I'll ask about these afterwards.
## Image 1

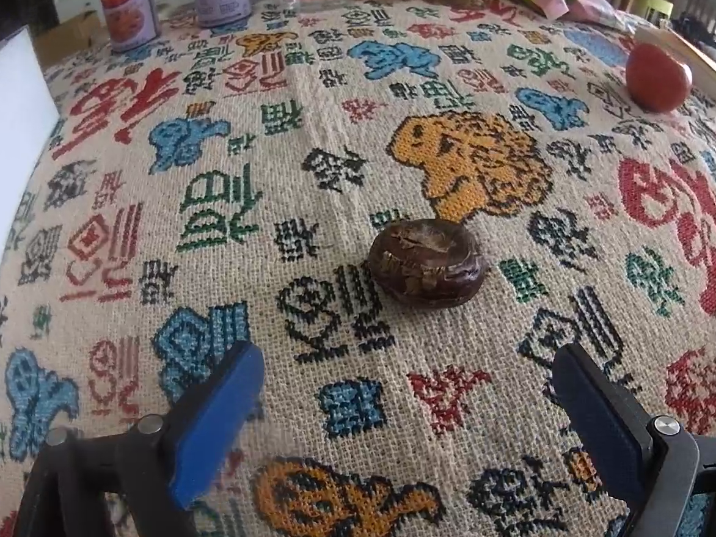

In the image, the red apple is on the right.
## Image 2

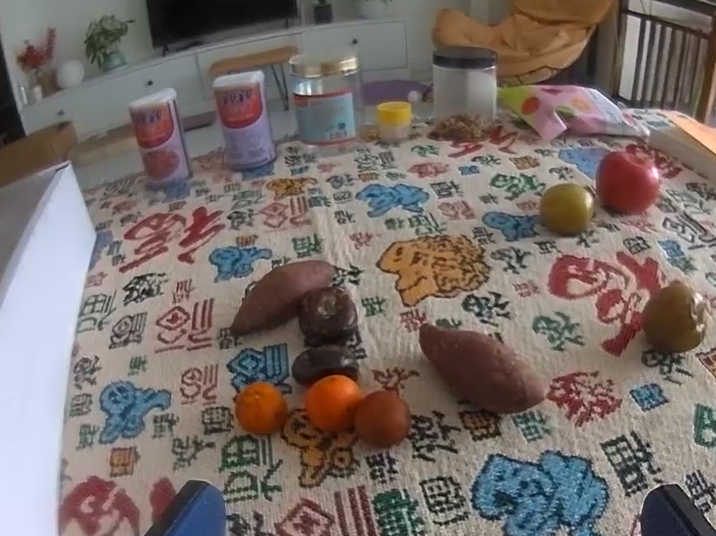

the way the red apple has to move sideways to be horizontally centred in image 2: left.
